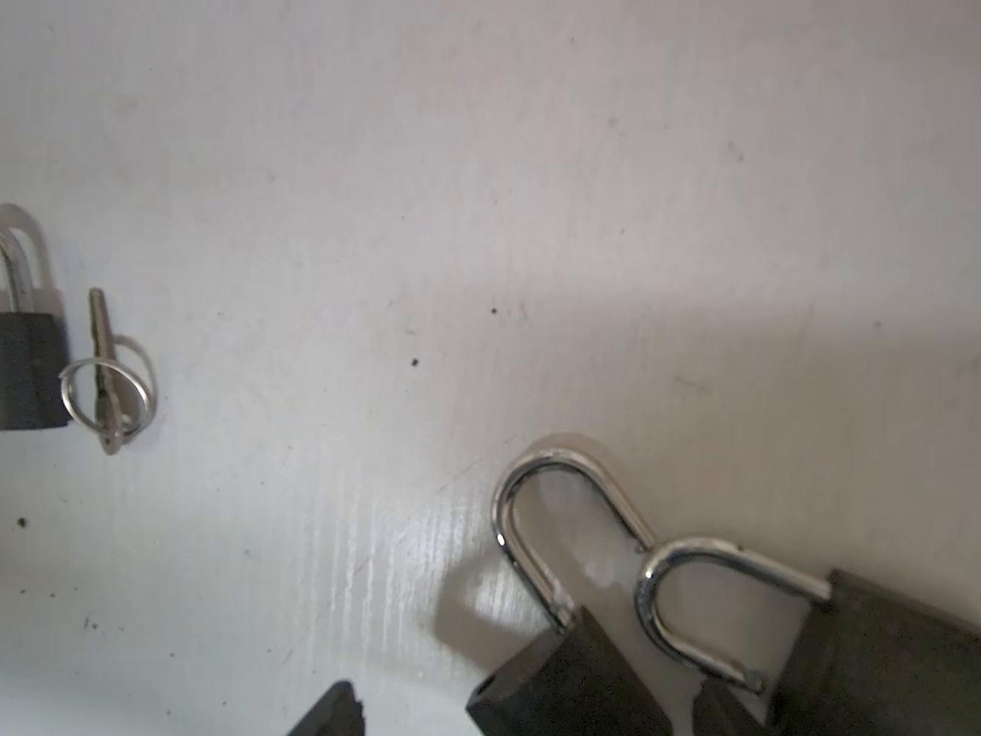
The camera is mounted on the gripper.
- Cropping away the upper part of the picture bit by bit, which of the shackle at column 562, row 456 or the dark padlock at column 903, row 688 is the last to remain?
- The dark padlock
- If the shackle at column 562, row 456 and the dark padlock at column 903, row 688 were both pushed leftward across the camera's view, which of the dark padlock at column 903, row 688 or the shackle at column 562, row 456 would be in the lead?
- The shackle
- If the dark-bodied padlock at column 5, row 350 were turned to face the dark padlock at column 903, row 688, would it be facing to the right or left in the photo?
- Right
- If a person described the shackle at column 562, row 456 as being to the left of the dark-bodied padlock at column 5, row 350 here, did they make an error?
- Yes
